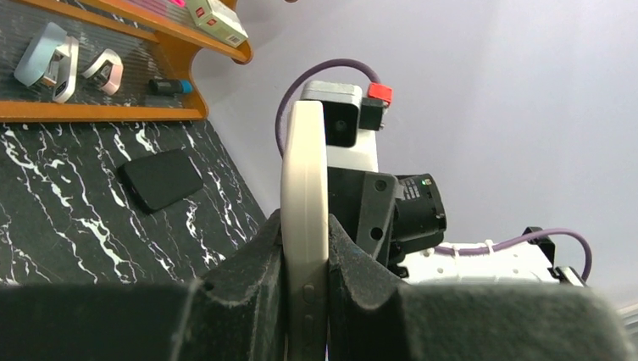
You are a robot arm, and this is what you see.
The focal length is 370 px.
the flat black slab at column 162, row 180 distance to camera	53.0 centimetres
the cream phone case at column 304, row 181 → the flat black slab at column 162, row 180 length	48.5 centimetres
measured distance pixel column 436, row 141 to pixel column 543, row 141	19.2 centimetres
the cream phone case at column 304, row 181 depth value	10.1 centimetres
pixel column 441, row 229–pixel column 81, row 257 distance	35.4 centimetres
